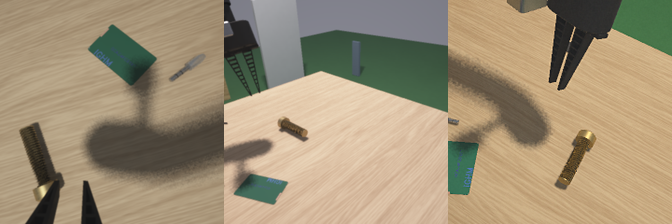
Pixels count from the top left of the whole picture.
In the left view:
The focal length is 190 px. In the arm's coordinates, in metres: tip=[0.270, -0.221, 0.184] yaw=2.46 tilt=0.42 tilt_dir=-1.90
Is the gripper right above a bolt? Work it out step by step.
Bolt: at (36, 161)
Spot straight below the gripper: (92, 169)
Gap right in the image ≈ -0.067 m
Gap up in the image ≈ 0.009 m
Image right, in the arm's axes = (cos(yaw), sin(yaw)) = (cos(2.46), sin(2.46)) = (-0.777, 0.630)
Image up, in the arm's axes = (-sin(yaw), cos(yaw)) = (-0.630, -0.777)
Move = gap right × image right + gap up × image up = -0.067 × (-0.777, 0.630) + 0.009 × (-0.630, -0.777) = (0.046, -0.049) m
New position = tip + move = (0.270, -0.221) + (0.046, -0.049) = (0.316, -0.270) m
Length of the move = √(0.046² + (-0.049)²) = 0.067 m
Lined up (within 0.02 m)? 0.067 ≥ 0.02, so no
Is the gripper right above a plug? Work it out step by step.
Plug: at (189, 66)
Spot straight below the gripper: (92, 169)
Gap right in the image ≈ 0.124 m
Gap up in the image ≈ 0.134 m
Image right, in the arm's axes = (cos(yaw), sin(yaw)) = (cos(2.46), sin(2.46)) = (-0.777, 0.630)
Image up, in the arm's axes = (-sin(yaw), cos(yaw)) = (-0.630, -0.777)
Move = gap right × image right + gap up × image up = 0.124 × (-0.777, 0.630) + 0.134 × (-0.630, -0.777) = (-0.181, -0.026) m
New position = tip + move = (0.270, -0.221) + (-0.181, -0.026) = (0.089, -0.247) m
Length of the move = √((-0.181)² + (-0.026)²) = 0.183 m
Lined up (within 0.02 m)? 0.183 ≥ 0.02, so no
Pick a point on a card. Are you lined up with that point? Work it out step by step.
Card: at (122, 54)
Spot straight below the gripper: (92, 169)
Gap right in the image ≈ 0.038 m
Gap up in the image ≈ 0.158 m
Image right, in the arm's axes = (cos(yaw), sin(yaw)) = (cos(2.46), sin(2.46)) = (-0.777, 0.630)
Image up, in the arm's axes = (-sin(yaw), cos(yaw)) = (-0.630, -0.777)
Move = gap right × image right + gap up × image up = 0.038 × (-0.777, 0.630) + 0.158 × (-0.630, -0.777) = (-0.129, -0.099) m
New position = tip + move = (0.270, -0.221) + (-0.129, -0.099) = (0.141, -0.320) m
Length of the move = √((-0.129)² + (-0.099)²) = 0.163 m
Lined up (within 0.02 m)? 0.163 ≥ 0.02, so no
